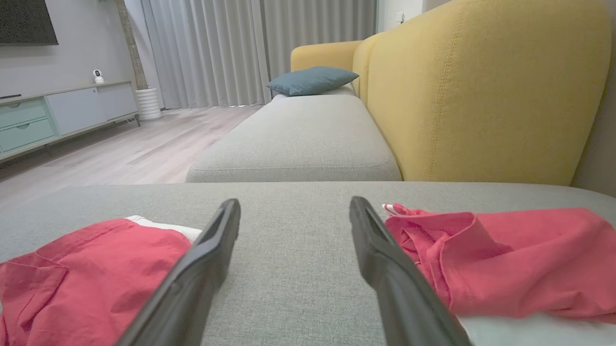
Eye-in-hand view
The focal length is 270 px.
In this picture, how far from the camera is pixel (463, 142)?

approx. 0.538 metres

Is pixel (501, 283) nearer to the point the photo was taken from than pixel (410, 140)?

yes

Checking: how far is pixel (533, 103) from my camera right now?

approx. 0.493 metres

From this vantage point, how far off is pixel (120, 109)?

approx. 2.674 metres

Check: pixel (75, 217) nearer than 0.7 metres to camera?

yes

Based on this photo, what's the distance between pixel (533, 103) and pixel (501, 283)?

approx. 0.444 metres

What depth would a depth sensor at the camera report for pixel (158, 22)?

approx. 3.577 metres

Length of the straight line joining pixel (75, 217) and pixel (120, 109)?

approx. 2.851 metres

